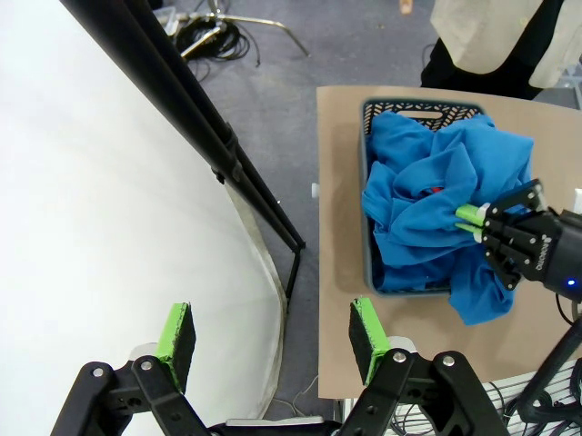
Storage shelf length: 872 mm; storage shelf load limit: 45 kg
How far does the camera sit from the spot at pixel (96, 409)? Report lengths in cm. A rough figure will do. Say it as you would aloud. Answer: Eight centimetres.
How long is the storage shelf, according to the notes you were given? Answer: The storage shelf is 872 mm long.
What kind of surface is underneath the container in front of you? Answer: A brown tabletop
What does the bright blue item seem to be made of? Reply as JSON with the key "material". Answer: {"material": "fabric"}
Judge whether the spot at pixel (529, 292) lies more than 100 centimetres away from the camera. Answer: No.
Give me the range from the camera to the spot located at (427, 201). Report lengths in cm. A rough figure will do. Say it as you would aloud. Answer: Thirty-seven centimetres.
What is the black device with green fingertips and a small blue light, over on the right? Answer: A robot gripper
